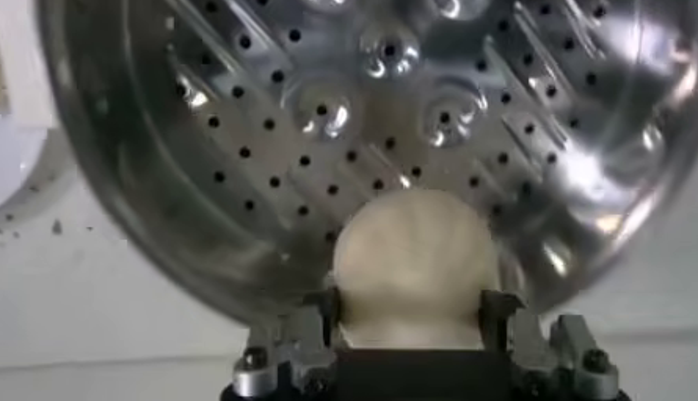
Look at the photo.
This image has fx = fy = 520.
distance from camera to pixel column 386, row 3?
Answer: 0.27 m
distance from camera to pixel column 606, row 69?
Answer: 0.28 m
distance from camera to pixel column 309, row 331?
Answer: 0.18 m
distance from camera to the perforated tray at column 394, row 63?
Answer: 0.28 m
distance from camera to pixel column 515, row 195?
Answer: 0.31 m
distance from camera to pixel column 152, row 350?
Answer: 0.53 m
